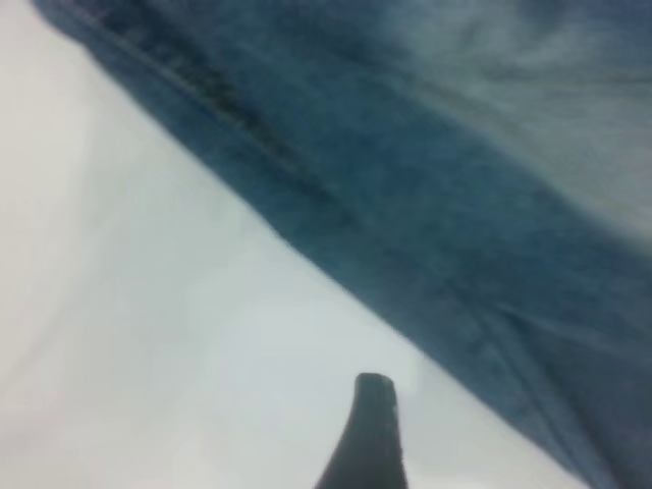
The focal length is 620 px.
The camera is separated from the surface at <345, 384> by 30.1 cm.
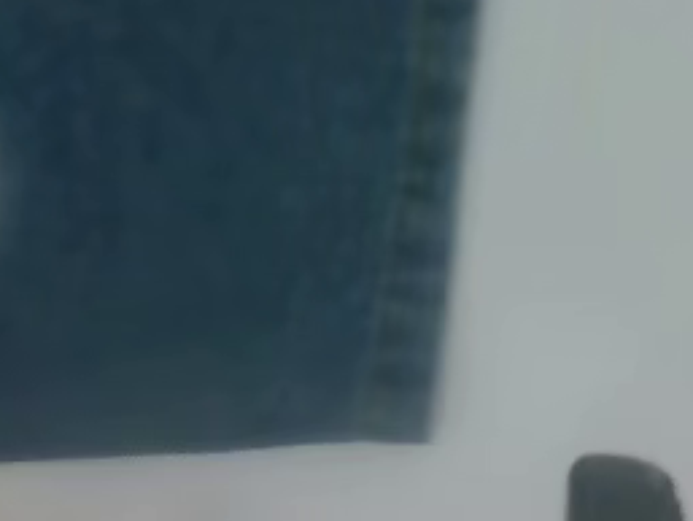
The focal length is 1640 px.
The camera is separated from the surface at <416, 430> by 43.0 cm.
